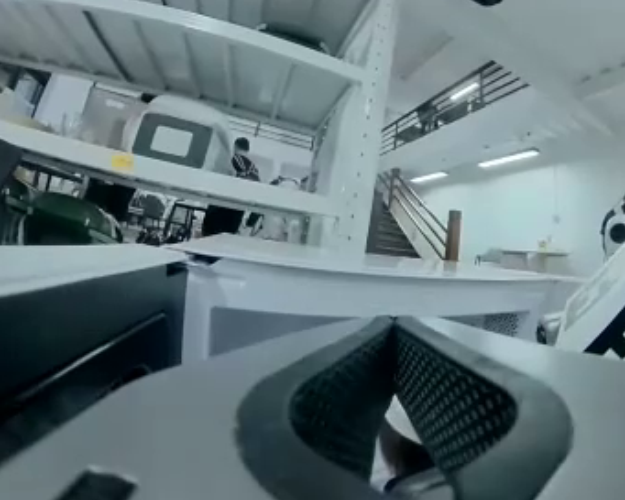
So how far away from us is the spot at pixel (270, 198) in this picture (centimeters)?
about 68.9cm
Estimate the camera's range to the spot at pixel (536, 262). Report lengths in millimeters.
about 3116mm
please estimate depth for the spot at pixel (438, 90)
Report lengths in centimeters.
about 369.6cm
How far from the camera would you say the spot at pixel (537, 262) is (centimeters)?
about 309.1cm
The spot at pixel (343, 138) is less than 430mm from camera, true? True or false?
false
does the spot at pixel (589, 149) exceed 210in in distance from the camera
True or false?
false
